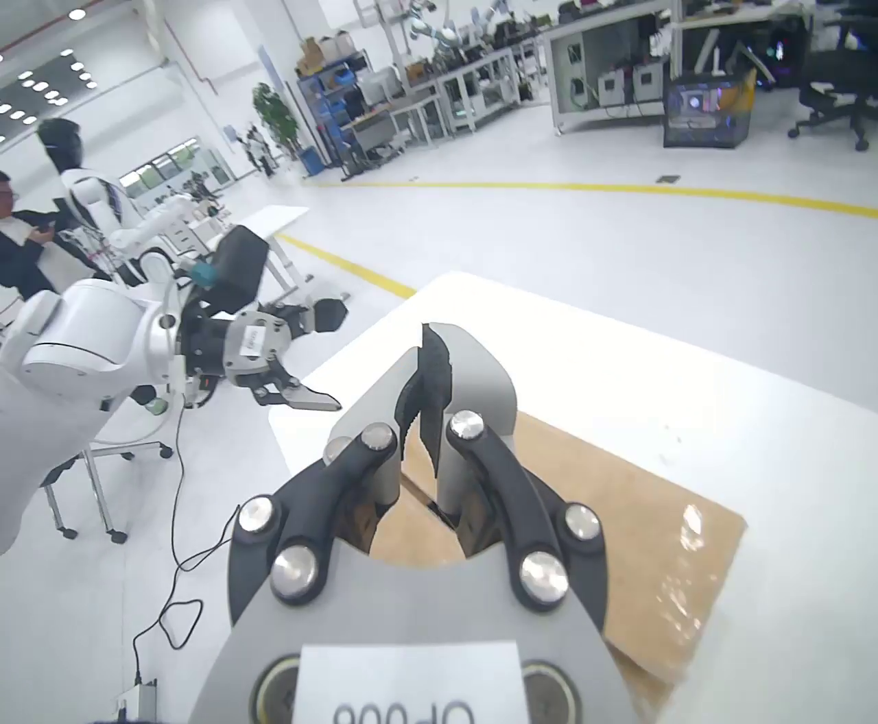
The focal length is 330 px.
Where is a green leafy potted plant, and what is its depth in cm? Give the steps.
Pixel: (274, 121)
Edge pixels: (255, 86), (298, 149)
Span in the image = √((298 − 255)² + (149 − 86)²) = 76 px
True span ≈ 120.2 cm
Distance from the camera = focal length × true span ÷ span in the image = 330 × 120.2 ÷ 76 = 521.9 cm
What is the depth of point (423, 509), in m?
0.28
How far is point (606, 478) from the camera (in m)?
0.24
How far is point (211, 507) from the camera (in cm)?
139.4
